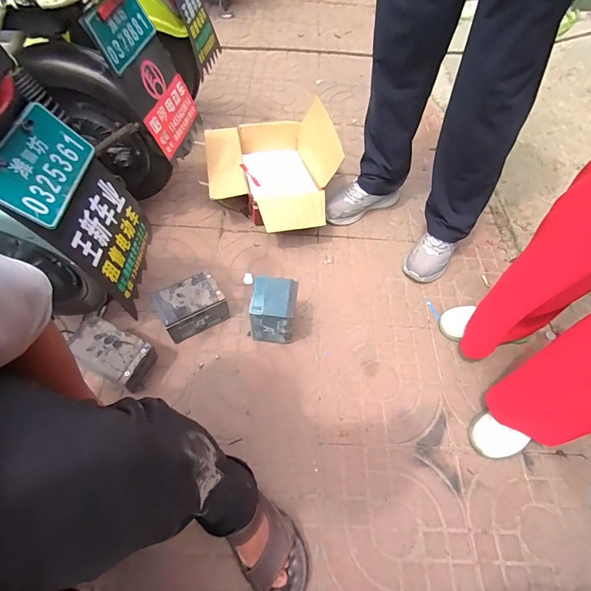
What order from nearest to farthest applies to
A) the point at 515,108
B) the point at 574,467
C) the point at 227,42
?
the point at 515,108, the point at 574,467, the point at 227,42

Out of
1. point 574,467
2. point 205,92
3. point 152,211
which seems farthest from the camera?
point 205,92

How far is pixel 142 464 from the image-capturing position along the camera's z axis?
0.245m

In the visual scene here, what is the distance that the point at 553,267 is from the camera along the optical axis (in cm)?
57.7

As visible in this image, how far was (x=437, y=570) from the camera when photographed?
655mm

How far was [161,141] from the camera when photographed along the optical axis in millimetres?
789

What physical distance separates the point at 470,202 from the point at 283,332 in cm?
60.4

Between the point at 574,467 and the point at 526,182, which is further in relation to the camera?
the point at 526,182

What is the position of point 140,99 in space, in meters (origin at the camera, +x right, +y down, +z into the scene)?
(-0.329, -0.415, 0.731)

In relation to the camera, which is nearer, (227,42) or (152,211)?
(152,211)

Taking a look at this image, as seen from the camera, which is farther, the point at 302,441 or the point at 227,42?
the point at 227,42

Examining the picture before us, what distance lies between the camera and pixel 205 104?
138.8cm

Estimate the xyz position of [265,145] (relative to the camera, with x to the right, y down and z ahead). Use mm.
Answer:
(-104, -527, 1210)

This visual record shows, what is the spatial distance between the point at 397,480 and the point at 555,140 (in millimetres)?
1405

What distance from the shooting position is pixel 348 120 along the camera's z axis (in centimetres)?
141.6

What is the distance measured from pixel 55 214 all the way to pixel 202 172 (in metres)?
0.774

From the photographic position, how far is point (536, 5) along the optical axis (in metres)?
0.545

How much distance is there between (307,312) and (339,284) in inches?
5.13

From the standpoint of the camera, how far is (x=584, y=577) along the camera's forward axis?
0.665m

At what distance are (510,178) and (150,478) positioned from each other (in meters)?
1.389

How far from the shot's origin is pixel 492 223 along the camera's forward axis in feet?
3.753

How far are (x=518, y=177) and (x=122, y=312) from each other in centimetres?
135.2

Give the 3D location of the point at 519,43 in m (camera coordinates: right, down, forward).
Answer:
(0.383, -0.430, 0.588)
